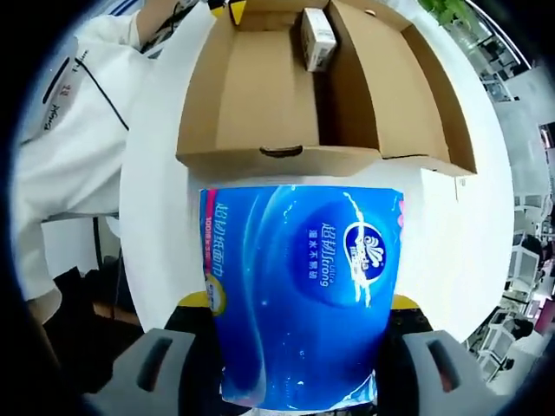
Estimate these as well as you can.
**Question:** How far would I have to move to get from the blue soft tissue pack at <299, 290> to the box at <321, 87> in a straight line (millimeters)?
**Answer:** 253

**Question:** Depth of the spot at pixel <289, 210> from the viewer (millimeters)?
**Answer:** 68

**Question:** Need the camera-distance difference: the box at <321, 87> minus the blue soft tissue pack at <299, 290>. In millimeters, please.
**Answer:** 149

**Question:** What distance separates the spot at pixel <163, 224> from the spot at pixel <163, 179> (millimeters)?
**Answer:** 57

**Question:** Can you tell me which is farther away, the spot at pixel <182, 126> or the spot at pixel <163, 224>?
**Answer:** spot at pixel <163, 224>

